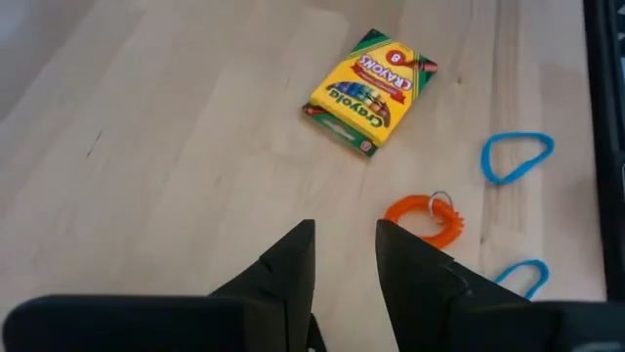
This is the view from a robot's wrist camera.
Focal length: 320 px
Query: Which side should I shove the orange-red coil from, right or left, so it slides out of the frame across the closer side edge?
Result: Left
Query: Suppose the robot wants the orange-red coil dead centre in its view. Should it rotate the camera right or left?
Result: Right
